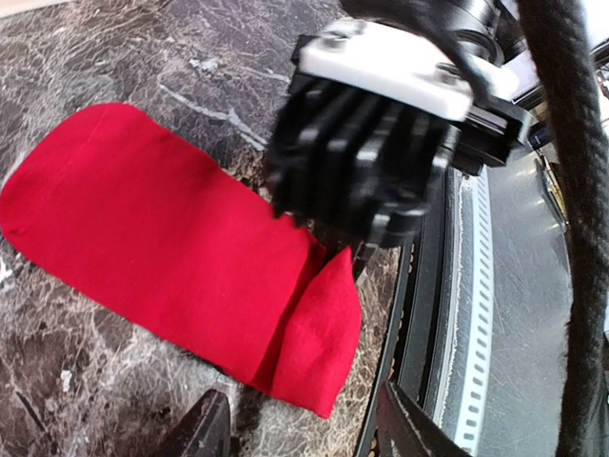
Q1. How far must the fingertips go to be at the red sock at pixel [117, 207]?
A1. 10.2 cm.

